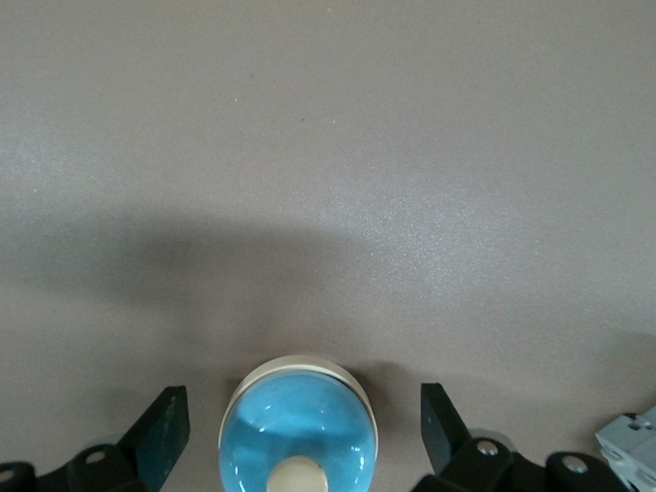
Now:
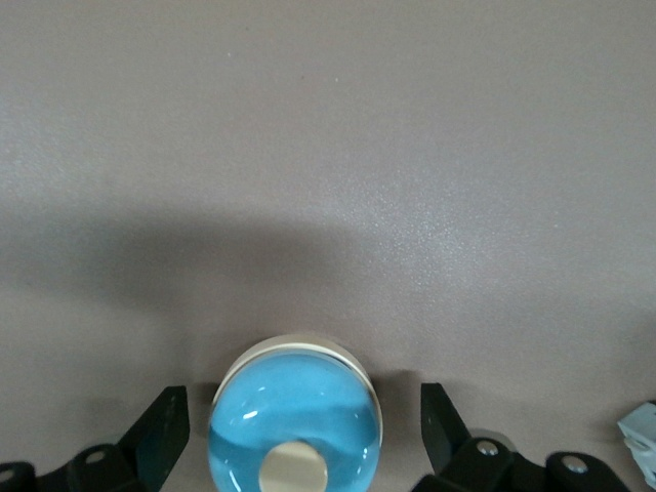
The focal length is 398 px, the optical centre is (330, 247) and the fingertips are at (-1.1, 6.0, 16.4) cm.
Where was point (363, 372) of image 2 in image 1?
[360, 390]
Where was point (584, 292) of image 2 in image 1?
[568, 305]
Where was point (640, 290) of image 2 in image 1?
[615, 311]
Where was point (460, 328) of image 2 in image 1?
[455, 327]
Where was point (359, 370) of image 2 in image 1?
[356, 388]
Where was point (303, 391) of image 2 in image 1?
[305, 410]
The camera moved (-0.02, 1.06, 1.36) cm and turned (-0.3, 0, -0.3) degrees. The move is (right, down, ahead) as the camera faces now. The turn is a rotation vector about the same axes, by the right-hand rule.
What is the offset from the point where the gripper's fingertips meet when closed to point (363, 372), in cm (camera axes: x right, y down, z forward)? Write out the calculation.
In image 1: (360, 390)
Lens distortion: small
Without the rotation = (360, 390) rotated by (0.3, 0, 0.3) degrees = (359, 388)
Disparity in y = 388 − 372 = 16 px
Pixels from centre = 388 − 247 = 141 px
Depth = (focal length × move down − pixels from centre × move ahead) ÷ disparity = (398 × 1.06 − 141 × 1.36) ÷ 16 = (421.88 − 191.76) ÷ 16 = 230.12 ÷ 16 = 14.4 cm
Right of the camera = (x − centre x) × depth ÷ focal length = (363 − 330) × 14.4 ÷ 398 = 1.2 cm
Down from the camera = (y − centre y) × depth ÷ focal length = (372 − 247) × 14.4 ÷ 398 = 4.5 cm
Offset = (right, down, depth) − fingertips = (1.2, 4.5, 14.4) − (-1.1, 6.0, 16.4) = (2.3, -1.5, -2.0) cm
Between the fingers? maybe
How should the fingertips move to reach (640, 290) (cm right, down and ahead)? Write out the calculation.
In image 1: (615, 311)
Lens distortion: small
Without the rotation = (615, 311) rotated by (0.3, 0, 0.3) degrees = (614, 310)
Disparity in x = 614 − 640 = -26 px
Pixels from centre = 614 − 330 = 284 px
Depth = (focal length × move right − pixels from centre × move ahead) ÷ disparity = (398 × (-0.02) − 284 × 1.36) ÷ (-26) = (-7.96 − 386.24) ÷ (-26) = -394.2 ÷ (-26) = 15.2 cm
Right of the camera ≈ 12.0 cm
Down from the camera ≈ 1.7 cm
Offset = (right, down, depth) − fingertips = (12.0, 1.7, 15.2) − (-1.1, 6.0, 16.4) = (13.1, -4.3, -1.2) cm
Between the fingers? no
